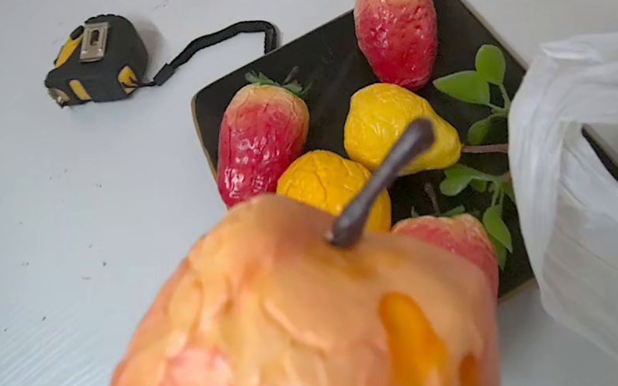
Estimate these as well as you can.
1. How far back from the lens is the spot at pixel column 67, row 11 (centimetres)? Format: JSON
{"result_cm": 44.1}
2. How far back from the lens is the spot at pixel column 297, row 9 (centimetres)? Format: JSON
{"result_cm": 40.4}
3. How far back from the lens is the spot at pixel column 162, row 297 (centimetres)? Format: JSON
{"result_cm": 7.6}
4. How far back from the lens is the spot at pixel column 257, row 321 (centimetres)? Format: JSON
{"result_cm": 6.6}
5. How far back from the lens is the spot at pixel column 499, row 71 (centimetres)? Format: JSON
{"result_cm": 28.3}
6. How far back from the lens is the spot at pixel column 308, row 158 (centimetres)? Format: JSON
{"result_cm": 27.8}
